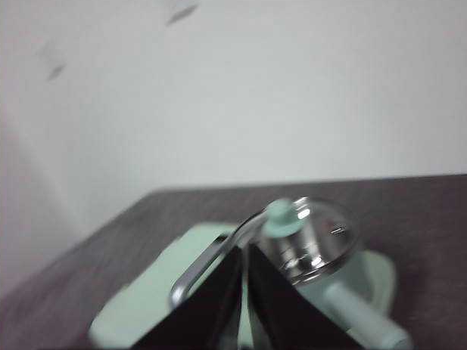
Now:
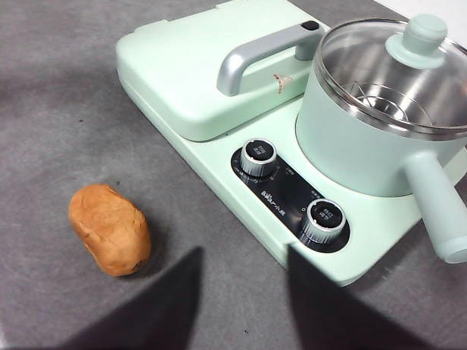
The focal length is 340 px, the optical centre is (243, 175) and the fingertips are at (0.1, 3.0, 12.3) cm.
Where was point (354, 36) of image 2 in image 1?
[246, 234]
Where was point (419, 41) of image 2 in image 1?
[279, 218]
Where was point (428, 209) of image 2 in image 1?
[359, 328]
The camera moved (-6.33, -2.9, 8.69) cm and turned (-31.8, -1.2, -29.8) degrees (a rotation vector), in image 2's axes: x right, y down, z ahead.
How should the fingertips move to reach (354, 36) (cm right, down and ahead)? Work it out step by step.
Same point in image 1: (246, 234)
Lens distortion: small
Without the rotation = (246, 234) rotated by (31.8, 1.2, 29.8) degrees = (273, 42)
Disparity in x = 273 − 354 = -81 px
Pixels from centre = 273 − 243 = 30 px
Depth = (focal length × move right − pixels from centre × move ahead) ÷ disparity = (340 × (-6.33) − 30 × 8.69) ÷ (-81) = (-2152.2 − 260.7) ÷ (-81) = -2412.9 ÷ (-81) = 29.8 cm
Right of the camera ≈ 9.7 cm
Down from the camera ≈ -12.0 cm
Offset = (right, down, depth) − fingertips = (9.7, -12.0, 29.8) − (0.1, 3.0, 12.3) = (9.6, -15.0, 17.5) cm
Between the fingers? no
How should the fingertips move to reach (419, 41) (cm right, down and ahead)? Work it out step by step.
Same point in image 1: (279, 218)
Lens distortion: small
Without the rotation = (279, 218) rotated by (31.8, 1.2, 29.8) degrees = (312, 45)
Disparity in x = 312 − 419 = -107 px
Pixels from centre = 312 − 243 = 69 px
Depth = (focal length × move right − pixels from centre × move ahead) ÷ disparity = (340 × (-6.33) − 69 × 8.69) ÷ (-107) = (-2152.2 − 599.61) ÷ (-107) = -2751.81 ÷ (-107) = 25.7 cm
Right of the camera = (x − centre x) × depth ÷ focal length = (419 − 243) × 25.7 ÷ 340 = 13.3 cm
Down from the camera = (y − centre y) × depth ÷ focal length = (41 − 175) × 25.7 ÷ 340 = -10.1 cm
Offset = (right, down, depth) − fingertips = (13.3, -10.1, 25.7) − (0.1, 3.0, 12.3) = (13.2, -13.1, 13.4) cm
Between the fingers? no
